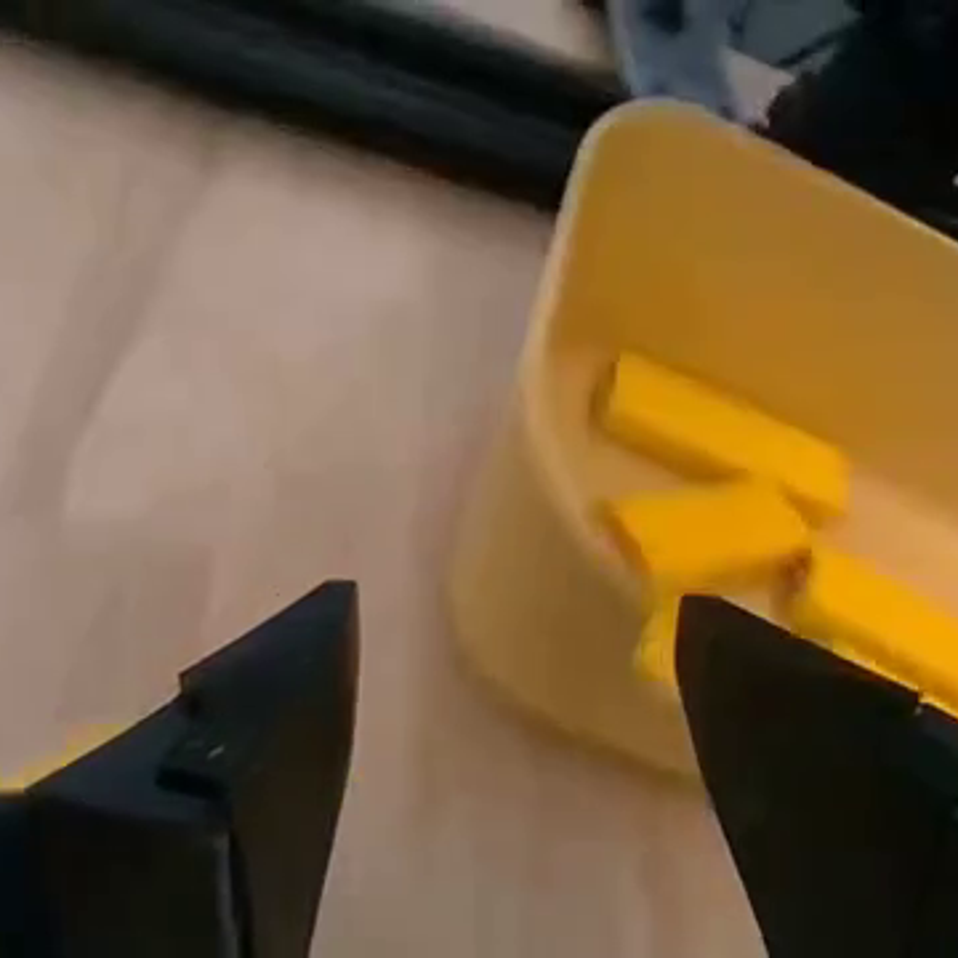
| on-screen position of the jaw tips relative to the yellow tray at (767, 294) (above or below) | below |
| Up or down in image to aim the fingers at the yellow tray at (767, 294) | up |
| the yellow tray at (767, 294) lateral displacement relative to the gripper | right 8.3 centimetres |
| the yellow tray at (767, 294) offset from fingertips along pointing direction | 16.6 centimetres |
